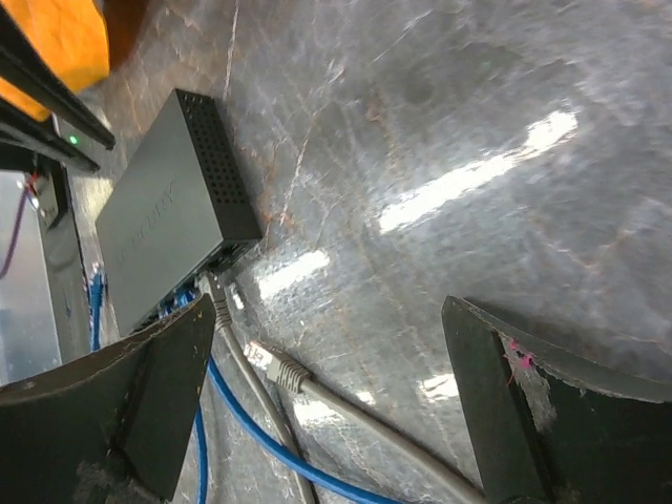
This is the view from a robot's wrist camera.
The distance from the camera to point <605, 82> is 0.12 m.
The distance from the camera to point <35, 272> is 0.55 m.
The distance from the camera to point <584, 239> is 0.12 m.
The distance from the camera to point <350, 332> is 0.19 m.
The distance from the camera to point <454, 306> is 0.14 m.
